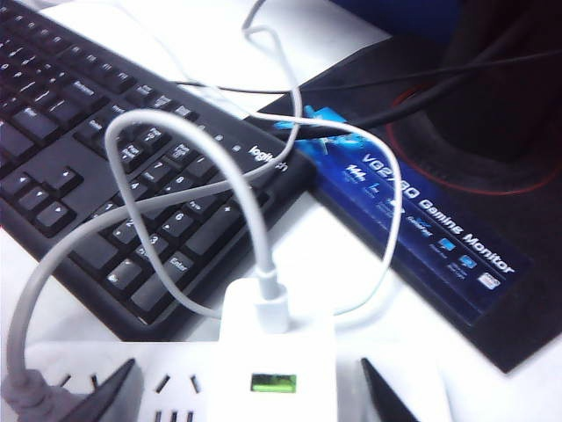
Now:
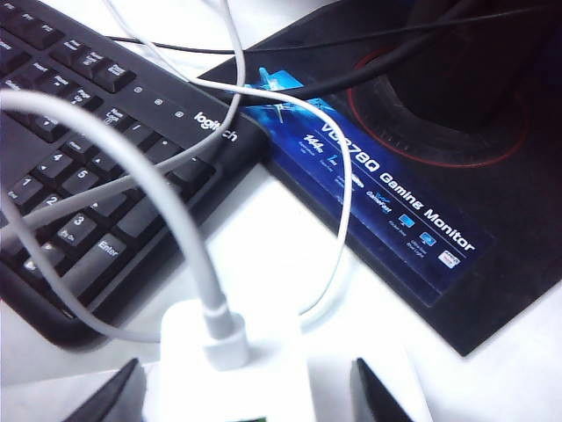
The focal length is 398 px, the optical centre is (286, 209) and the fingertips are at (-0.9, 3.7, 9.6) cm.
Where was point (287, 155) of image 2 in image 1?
[332, 183]
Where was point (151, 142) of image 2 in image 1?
[213, 173]
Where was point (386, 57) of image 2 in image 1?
[424, 95]
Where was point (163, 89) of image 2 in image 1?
[223, 126]
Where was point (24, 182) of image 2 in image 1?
[106, 207]
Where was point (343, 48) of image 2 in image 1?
[382, 87]
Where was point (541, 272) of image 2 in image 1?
out of view
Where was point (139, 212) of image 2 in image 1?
[204, 232]
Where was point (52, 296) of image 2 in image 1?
[130, 305]
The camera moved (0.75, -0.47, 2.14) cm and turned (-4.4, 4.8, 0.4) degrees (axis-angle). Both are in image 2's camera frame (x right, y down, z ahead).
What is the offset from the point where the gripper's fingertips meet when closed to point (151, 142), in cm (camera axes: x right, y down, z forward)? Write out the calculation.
Same point in image 1: (213, 173)
Lens distortion: small
Corrected for the turn = (213, 173) rotated by (4.4, -4.8, -0.4) degrees = (177, 142)
Shift in x = 177 - 151 = 26 px
Pixels from centre = 177 - 286 = -109 px
Depth = (focal length · move right - pixels from centre · move ahead) / shift = (398 · 0.75 - (-109) · 2.14) / 26 = (298.5 - (-233.26)) / 26 = 531.76 / 26 = 20.5 cm
Right of the camera = (x - centre x) · depth / focal length = (151 - 286) · 20.5 / 398 = -7.0 cm
Down from the camera = (y - centre y) · depth / focal length = (142 - 209) · 20.5 / 398 = -3.5 cm
From the fingertips = (right, down, depth) - fingertips = (-7.0, -3.5, 20.5) - (-0.9, 3.7, 9.6) = (-6.1, -7.2, 10.9) cm
Between the fingers? no
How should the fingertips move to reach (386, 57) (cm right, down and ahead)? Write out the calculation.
Same point in image 1: (424, 95)
Lens distortion: small
Corrected for the turn = (424, 95) rotated by (4.4, -4.8, -0.4) degrees = (390, 64)
Shift in y = 64 - 57 = 7 px, too small to triangulate
Estimated depth ≈ 20.2 cm
Right of the camera = (x - centre x) · depth / focal length = (386 - 286) · 20.2 / 398 = 5.1 cm
Down from the camera = (y - centre y) · depth / focal length = (57 - 209) · 20.2 / 398 = -7.7 cm
From the fingertips = (right, down, depth) - fingertips = (5.1, -7.7, 20.2) - (-0.9, 3.7, 9.6) = (6.0, -11.4, 10.6) cm
Between the fingers? no
